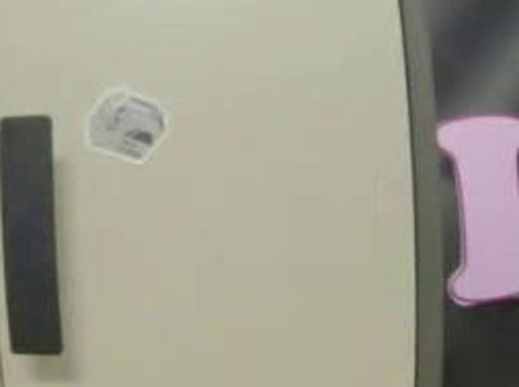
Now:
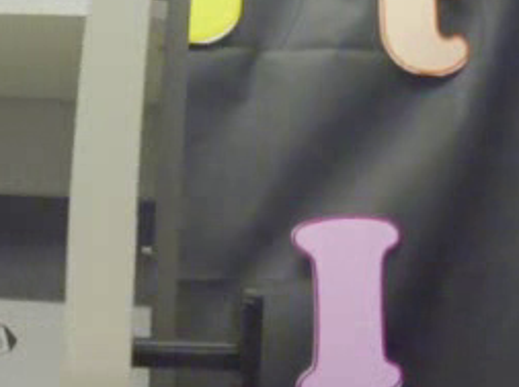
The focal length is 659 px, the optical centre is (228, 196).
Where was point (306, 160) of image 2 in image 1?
[437, 62]
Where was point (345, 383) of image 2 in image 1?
[493, 283]
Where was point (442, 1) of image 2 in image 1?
out of view
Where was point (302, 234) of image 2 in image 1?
[443, 133]
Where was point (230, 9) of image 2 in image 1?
out of view
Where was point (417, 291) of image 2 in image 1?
out of view
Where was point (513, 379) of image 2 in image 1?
out of view
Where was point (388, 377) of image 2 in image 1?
out of view
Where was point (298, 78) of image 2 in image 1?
out of view
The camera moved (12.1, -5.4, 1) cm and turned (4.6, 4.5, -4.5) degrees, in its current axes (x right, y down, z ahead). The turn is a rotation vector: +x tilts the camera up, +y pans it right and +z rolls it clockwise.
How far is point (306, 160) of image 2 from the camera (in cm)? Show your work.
Match in image 1: (437, 62)
Lens distortion: too large to triangulate
Estimated depth ≈ 87.5 cm
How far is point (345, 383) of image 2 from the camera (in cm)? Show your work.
Match in image 1: (493, 283)
Lens distortion: too large to triangulate
Estimated depth ≈ 84.0 cm
